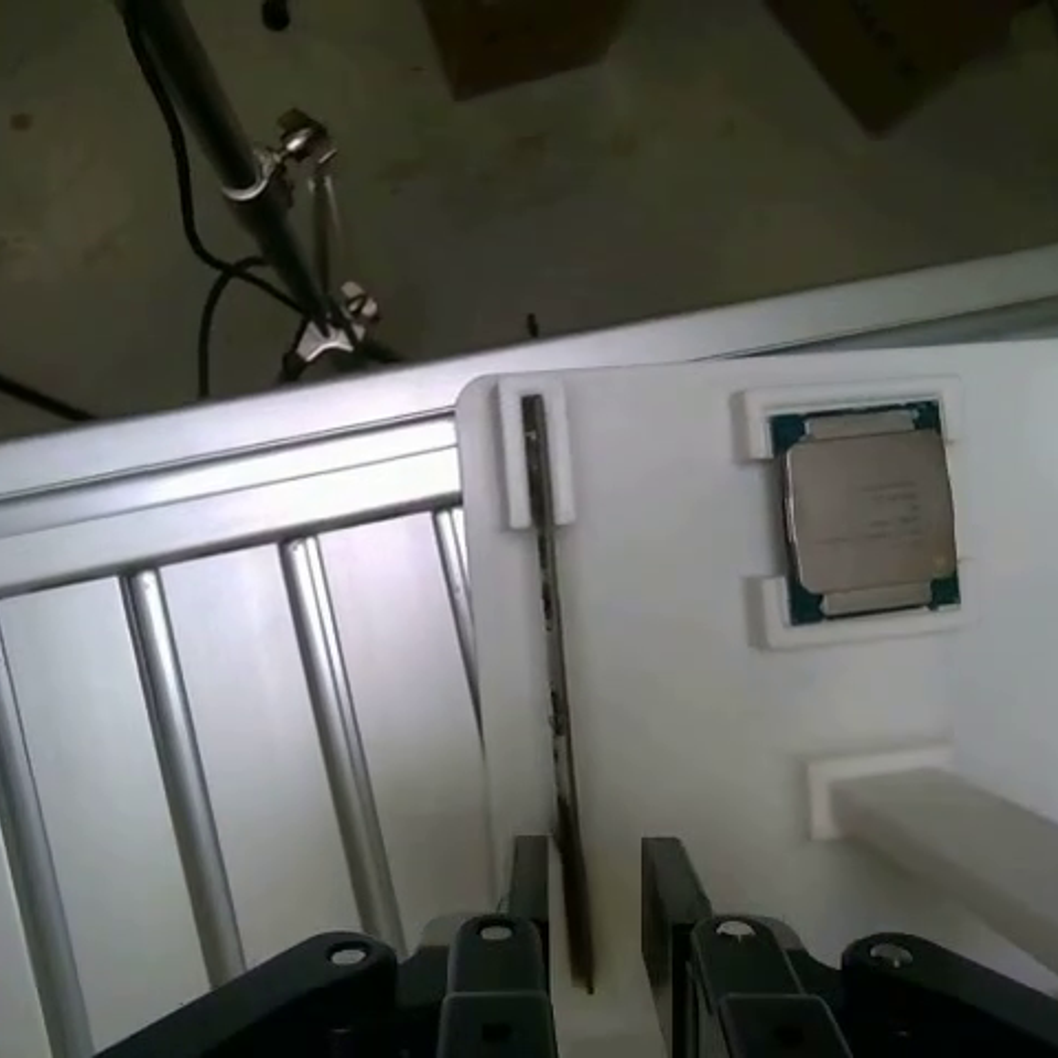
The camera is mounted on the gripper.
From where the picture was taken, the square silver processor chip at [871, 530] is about 213 millimeters away.
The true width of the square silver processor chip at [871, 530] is 42 millimeters.
